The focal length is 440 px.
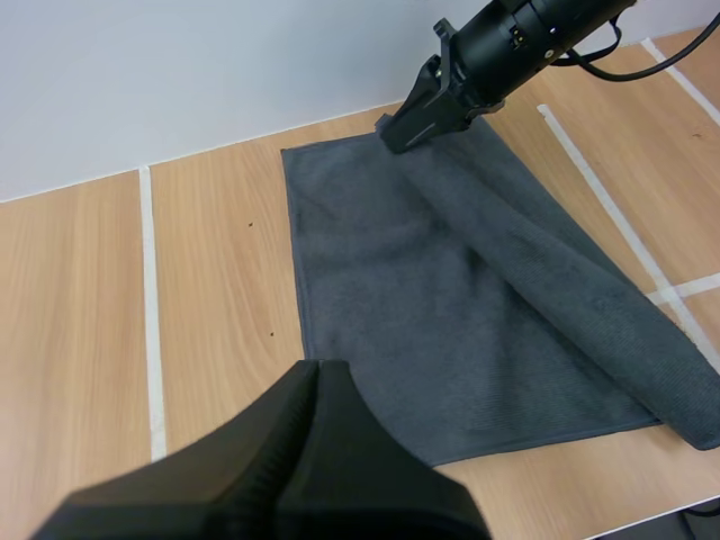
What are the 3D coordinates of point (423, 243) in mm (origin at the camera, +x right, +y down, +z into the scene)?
(52, -22, 410)

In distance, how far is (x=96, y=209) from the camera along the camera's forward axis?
1.514 ft

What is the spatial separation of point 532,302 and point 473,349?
6.1 cm

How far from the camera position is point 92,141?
442mm

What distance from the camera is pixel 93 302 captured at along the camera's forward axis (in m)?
0.410

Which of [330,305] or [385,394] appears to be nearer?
[385,394]

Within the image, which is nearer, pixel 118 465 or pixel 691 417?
pixel 691 417

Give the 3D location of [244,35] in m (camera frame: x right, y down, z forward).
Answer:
(-0.110, -0.208, 0.390)

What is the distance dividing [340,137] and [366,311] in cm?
21.2

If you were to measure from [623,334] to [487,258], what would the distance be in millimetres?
113

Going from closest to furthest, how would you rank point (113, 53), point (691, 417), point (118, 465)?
point (691, 417)
point (118, 465)
point (113, 53)

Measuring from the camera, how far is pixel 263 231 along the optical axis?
0.434 metres

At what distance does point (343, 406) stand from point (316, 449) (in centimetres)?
2.1

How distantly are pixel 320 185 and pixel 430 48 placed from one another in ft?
0.605

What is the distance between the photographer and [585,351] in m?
0.335

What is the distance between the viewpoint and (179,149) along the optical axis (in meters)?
0.480

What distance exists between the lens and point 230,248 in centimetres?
42.8

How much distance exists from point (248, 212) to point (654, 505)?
0.417 meters

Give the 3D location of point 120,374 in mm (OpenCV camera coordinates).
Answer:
(-213, 93, 375)

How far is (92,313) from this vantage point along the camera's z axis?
1.325ft

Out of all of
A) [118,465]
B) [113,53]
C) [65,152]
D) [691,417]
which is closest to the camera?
[691,417]

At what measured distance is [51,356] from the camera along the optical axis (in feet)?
1.269

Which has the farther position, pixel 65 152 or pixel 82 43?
pixel 65 152
